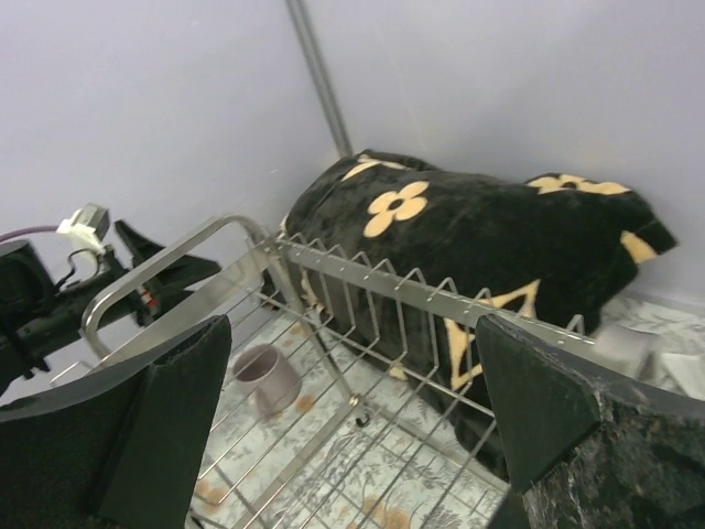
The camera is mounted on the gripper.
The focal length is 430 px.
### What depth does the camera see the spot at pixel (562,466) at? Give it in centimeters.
Looks like 9.0 centimetres.

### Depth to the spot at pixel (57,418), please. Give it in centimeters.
6.6 centimetres or so.

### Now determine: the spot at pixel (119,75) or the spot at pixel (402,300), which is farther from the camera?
the spot at pixel (119,75)

